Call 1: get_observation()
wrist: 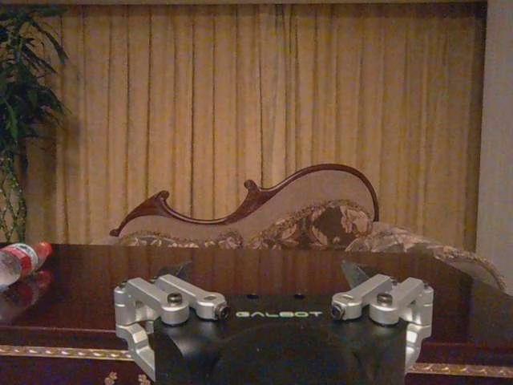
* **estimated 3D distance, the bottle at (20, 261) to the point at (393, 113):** 8 ft
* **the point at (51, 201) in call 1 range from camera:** 8 ft
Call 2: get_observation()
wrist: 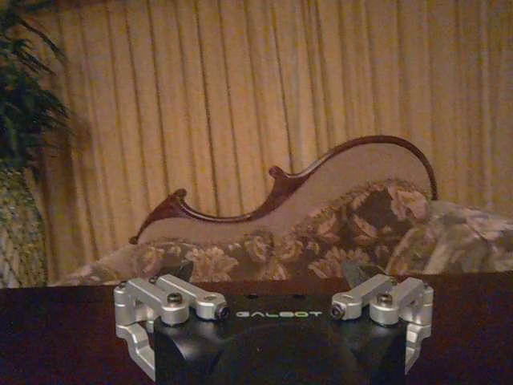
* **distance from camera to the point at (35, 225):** 6 ft
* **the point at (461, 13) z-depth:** 6 ft
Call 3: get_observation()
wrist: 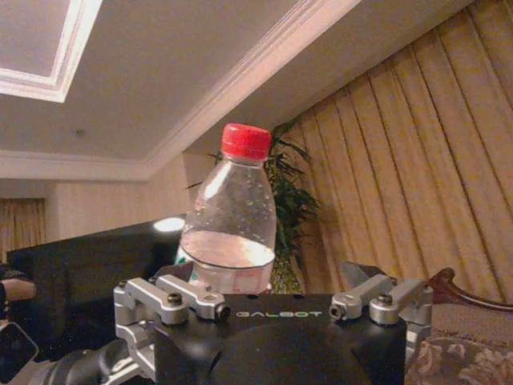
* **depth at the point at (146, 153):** 11 ft
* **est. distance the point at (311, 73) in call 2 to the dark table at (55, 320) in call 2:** 7 ft
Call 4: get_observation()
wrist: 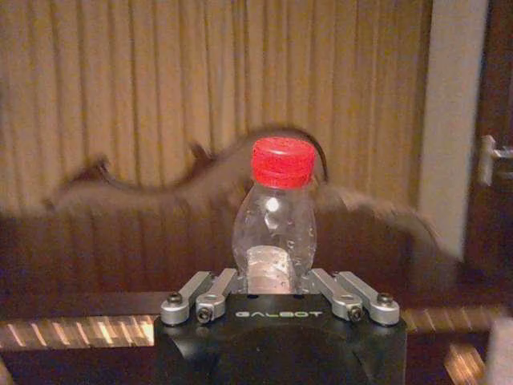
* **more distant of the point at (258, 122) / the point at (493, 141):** the point at (258, 122)
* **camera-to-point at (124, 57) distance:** 7 ft
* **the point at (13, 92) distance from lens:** 7 ft
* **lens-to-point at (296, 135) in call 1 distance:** 8 ft
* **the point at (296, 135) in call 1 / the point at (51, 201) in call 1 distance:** 7 ft
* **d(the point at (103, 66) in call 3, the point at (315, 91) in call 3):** 5 ft
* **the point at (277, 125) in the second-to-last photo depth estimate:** 9 ft
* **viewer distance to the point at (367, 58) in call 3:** 7 ft
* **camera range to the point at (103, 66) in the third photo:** 6 ft
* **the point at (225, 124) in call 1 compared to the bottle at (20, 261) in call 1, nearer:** the bottle at (20, 261) in call 1
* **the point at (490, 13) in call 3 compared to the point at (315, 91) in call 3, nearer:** the point at (490, 13) in call 3
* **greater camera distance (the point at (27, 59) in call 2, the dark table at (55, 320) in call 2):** the point at (27, 59) in call 2
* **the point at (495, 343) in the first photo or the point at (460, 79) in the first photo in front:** the point at (495, 343) in the first photo
